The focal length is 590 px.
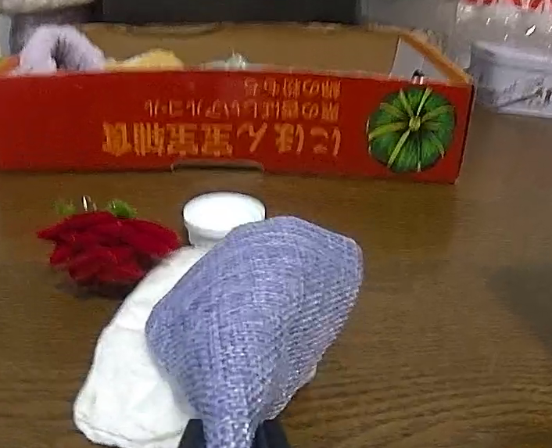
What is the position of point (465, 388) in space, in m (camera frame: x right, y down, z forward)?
(0.074, 0.061, 0.210)

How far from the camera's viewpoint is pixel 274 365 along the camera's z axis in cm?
13.9

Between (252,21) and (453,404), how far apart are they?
0.455m

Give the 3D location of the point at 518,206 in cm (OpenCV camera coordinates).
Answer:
(16.0, -1.5, 36.3)

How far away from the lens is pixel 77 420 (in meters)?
0.179

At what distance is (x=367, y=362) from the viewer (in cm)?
22.2

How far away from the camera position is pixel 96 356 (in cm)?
19.7

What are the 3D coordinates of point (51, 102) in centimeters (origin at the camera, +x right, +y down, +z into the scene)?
(-14.4, -8.2, 35.5)

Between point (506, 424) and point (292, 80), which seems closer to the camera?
point (506, 424)

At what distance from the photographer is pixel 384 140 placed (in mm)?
369

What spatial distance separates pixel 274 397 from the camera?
13.8cm

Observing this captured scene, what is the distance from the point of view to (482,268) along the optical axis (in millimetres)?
289

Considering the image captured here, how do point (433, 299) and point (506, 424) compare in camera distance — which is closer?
point (506, 424)

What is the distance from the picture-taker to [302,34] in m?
0.551

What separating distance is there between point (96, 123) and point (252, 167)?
0.352 feet

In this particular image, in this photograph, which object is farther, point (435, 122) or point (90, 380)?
point (435, 122)

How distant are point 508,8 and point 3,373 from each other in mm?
644

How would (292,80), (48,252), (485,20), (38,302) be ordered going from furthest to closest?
(485,20)
(292,80)
(48,252)
(38,302)

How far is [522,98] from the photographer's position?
1.883 feet

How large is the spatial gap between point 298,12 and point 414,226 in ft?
1.034

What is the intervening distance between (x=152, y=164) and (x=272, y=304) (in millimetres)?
244

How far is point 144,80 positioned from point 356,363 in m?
0.223

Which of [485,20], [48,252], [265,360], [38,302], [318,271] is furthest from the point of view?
[485,20]
